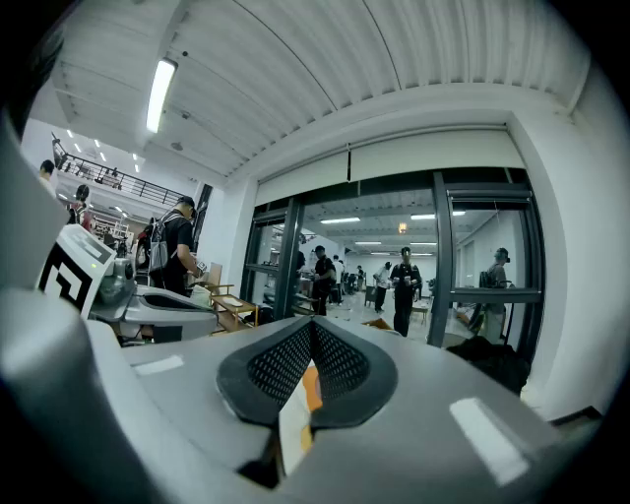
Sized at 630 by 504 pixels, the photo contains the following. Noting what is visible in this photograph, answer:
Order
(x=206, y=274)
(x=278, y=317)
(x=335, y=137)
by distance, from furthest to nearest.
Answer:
1. (x=206, y=274)
2. (x=278, y=317)
3. (x=335, y=137)

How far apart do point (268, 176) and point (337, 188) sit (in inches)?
49.89

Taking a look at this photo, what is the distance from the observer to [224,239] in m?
2.49

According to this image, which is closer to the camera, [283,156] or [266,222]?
[283,156]

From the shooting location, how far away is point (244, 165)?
2.48 metres

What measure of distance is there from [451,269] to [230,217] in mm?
3131

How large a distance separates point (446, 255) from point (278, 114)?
7.611 ft

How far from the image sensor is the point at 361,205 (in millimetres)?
3656

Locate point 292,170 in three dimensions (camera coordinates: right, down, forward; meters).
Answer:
(-0.309, -1.145, 2.044)

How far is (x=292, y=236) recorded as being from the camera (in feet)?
6.47

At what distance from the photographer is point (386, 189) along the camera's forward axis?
1496mm

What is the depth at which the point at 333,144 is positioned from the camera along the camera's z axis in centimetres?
153.8

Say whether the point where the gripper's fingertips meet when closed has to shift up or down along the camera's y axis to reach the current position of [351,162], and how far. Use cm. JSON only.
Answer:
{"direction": "up", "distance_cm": 99.2}

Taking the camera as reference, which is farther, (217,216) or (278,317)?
(217,216)

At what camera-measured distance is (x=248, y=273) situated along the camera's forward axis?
243.9 centimetres

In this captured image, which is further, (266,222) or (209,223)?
(209,223)

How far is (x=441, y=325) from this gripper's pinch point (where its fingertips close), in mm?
1278

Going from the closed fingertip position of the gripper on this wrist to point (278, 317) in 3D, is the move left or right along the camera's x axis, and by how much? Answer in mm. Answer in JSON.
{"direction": "left", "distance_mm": 447}

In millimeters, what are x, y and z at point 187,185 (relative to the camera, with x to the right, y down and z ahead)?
(-6599, -3281, 6064)

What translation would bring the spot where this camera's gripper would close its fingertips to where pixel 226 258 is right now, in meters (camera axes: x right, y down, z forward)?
(-1.461, 0.119, 2.201)

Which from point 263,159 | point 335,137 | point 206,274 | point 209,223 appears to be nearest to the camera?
point 335,137

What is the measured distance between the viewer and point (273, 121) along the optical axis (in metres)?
1.58

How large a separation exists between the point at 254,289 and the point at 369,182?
7.890ft

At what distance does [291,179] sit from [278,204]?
0.49m

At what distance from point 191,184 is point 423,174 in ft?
30.97

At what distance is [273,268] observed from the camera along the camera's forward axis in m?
2.01

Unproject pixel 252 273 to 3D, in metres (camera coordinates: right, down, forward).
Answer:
(-1.071, 0.436, 2.476)
